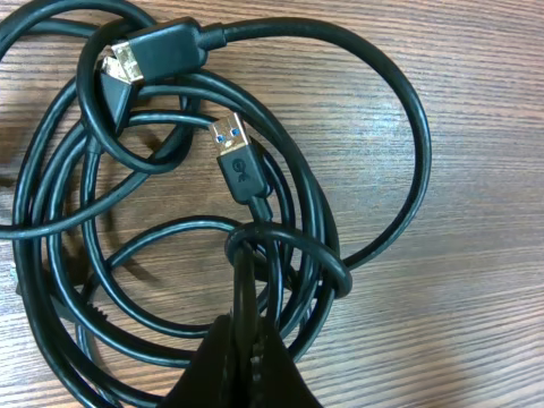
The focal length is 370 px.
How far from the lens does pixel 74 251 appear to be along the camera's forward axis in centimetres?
15.5

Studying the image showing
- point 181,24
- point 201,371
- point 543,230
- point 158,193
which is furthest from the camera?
point 543,230

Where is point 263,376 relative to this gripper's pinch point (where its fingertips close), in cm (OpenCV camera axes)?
(0.6, -0.4, -3.2)

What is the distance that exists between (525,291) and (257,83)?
26.2cm

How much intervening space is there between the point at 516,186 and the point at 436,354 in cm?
12.8

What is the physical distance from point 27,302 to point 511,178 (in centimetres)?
27.8

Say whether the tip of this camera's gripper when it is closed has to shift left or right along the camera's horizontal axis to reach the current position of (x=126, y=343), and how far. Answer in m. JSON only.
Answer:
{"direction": "left", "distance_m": 0.054}

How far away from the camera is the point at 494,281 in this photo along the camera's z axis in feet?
0.892

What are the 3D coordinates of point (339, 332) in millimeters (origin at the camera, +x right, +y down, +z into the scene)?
(41, 79, 230)

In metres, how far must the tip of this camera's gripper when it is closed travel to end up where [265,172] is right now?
0.073

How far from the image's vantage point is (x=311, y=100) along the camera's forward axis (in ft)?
0.584

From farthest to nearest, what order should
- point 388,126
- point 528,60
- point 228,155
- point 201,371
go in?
point 528,60 → point 388,126 → point 228,155 → point 201,371

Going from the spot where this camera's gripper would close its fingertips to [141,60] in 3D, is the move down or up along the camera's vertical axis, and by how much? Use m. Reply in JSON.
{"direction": "up", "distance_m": 0.078}

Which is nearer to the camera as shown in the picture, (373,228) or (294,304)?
(294,304)

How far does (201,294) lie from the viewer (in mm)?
185

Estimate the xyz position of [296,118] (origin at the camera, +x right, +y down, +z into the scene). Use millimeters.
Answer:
(11, -41, 178)

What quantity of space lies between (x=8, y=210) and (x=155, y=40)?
9.5 centimetres

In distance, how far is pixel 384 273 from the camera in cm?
22.9

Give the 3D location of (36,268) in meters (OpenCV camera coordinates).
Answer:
(-0.091, 0.025, 0.136)

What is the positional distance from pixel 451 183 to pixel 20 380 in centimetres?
25.3

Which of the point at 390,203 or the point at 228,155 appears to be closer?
the point at 228,155

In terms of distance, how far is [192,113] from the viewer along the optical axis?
136 millimetres

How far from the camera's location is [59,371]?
5.54 inches

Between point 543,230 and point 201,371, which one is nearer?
point 201,371

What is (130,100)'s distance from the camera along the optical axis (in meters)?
0.120

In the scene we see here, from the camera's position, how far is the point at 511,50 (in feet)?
0.707

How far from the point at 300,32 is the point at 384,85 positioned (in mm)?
87
